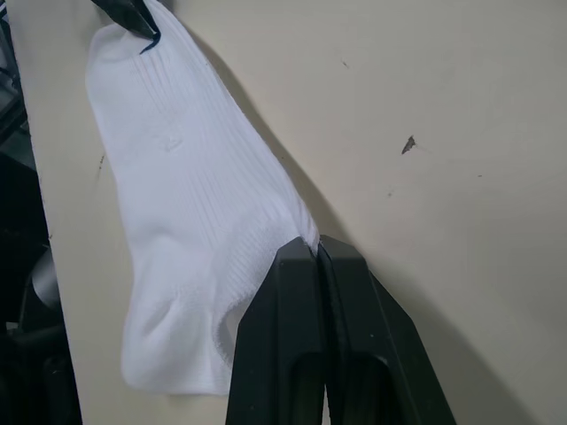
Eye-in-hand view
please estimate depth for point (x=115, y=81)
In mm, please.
189
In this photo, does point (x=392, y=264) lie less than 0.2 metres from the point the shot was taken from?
Yep.
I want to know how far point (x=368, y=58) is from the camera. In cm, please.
14.1
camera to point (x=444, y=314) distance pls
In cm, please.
10.2
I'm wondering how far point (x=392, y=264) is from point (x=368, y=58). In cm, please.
8.5
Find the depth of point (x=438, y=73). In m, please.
0.127
